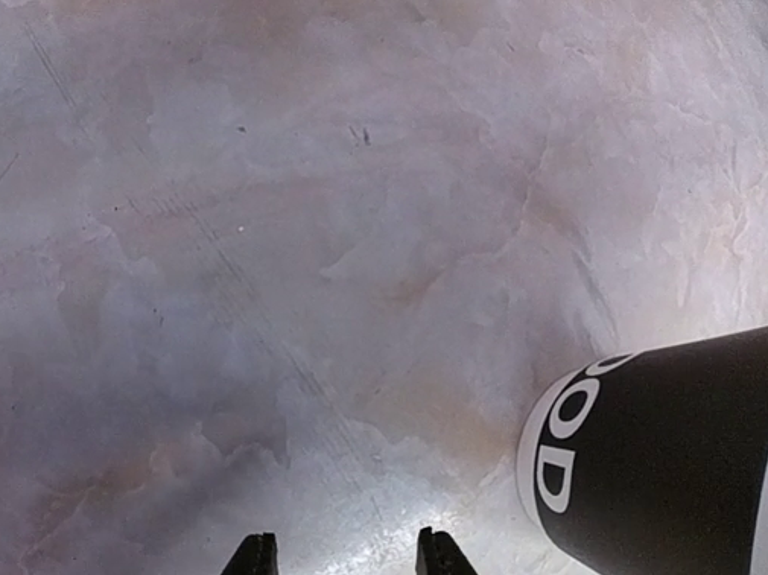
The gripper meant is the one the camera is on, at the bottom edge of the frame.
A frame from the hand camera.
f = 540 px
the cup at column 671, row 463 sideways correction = 2.6 inches to the right
